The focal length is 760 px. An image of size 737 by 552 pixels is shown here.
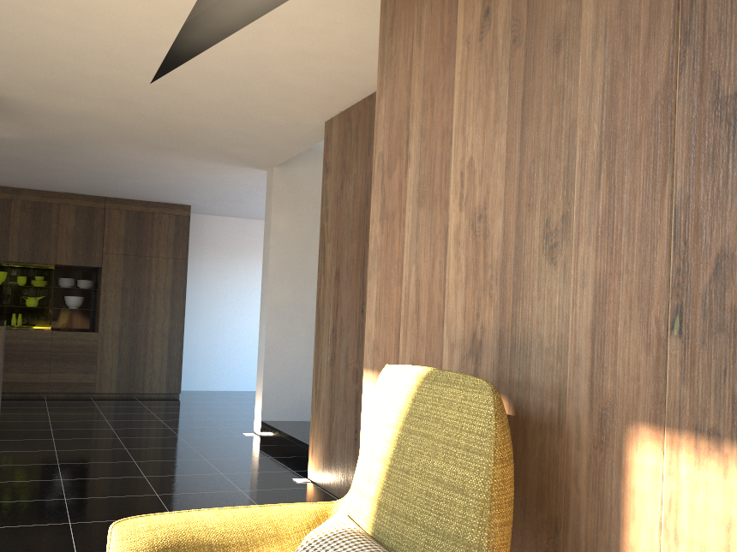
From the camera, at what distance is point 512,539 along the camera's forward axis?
1.96 m

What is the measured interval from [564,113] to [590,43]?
0.17 meters

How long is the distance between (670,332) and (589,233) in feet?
1.10

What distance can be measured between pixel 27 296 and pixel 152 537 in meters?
9.13

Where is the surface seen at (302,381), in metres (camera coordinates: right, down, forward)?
(-0.67, 1.06, 7.63)

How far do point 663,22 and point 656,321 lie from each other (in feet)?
2.05

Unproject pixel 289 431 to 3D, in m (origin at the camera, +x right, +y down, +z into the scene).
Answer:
(-0.72, 1.42, 6.88)

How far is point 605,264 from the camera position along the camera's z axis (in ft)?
5.65

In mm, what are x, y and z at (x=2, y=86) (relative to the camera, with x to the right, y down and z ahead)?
(-2513, -1302, 5198)

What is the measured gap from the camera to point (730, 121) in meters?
1.44

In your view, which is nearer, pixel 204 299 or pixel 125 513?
pixel 125 513

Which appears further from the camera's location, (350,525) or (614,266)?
(350,525)

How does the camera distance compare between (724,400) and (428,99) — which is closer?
(724,400)

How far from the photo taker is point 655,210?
1598 mm

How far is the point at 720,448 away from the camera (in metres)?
1.41

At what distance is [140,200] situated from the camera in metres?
10.3

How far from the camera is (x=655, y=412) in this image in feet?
5.11

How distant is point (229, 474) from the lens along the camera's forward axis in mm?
5643

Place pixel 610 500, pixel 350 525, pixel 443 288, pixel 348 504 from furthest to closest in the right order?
1. pixel 443 288
2. pixel 348 504
3. pixel 350 525
4. pixel 610 500

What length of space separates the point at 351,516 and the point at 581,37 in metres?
1.37

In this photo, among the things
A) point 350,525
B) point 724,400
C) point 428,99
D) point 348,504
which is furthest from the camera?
point 428,99

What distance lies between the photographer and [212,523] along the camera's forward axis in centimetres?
200

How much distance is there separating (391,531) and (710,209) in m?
1.02
